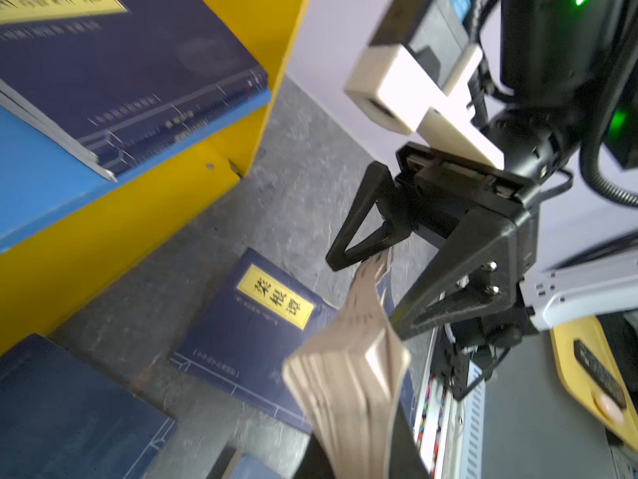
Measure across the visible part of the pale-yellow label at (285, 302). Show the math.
Actual size ≈ 9.4 cm
Edges: (244, 276), (309, 317)
Size in the image = √((309 − 244)² + (317 − 276)²) = 77 px
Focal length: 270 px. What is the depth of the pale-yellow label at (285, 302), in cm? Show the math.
Depth = focal length × actual size / size in the image = 270 × 9.4 / 77 = 33.0 cm
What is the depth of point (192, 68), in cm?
23.2
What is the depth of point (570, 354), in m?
0.622
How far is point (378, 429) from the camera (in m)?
0.070
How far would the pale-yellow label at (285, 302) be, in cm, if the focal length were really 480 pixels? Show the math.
Depth = focal length × actual size / size in the image = 480 × 9.4 / 77 = 58.6 cm
